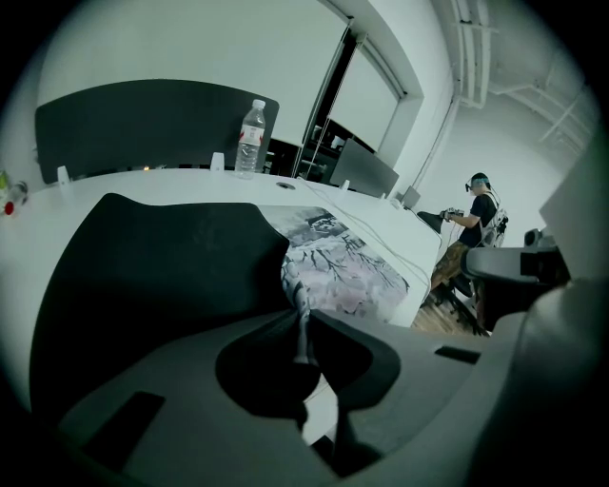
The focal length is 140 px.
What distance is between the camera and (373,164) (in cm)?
76.9

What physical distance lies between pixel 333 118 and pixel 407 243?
825mm

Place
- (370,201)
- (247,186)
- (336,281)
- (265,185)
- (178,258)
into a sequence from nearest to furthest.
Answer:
(178,258) < (336,281) < (247,186) < (265,185) < (370,201)

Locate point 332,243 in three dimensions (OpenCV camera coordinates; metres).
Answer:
(0.056, 0.002, 0.273)

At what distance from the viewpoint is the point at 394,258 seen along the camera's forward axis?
31.5cm

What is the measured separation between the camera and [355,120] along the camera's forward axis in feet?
2.607

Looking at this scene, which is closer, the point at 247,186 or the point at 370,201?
the point at 247,186

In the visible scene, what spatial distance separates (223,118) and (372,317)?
558 millimetres

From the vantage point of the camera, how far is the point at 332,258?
234mm

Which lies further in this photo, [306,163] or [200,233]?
[306,163]

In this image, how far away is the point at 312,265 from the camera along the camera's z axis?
20.4cm

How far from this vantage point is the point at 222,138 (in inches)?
13.18

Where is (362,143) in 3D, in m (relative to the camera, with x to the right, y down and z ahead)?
(0.483, -0.816, 1.003)

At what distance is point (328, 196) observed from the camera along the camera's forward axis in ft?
1.776

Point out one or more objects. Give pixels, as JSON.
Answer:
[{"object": "person", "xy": [473, 223]}]

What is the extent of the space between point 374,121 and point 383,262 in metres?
1.242

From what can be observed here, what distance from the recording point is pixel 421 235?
2.086 feet

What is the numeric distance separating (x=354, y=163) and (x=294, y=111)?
0.396 meters
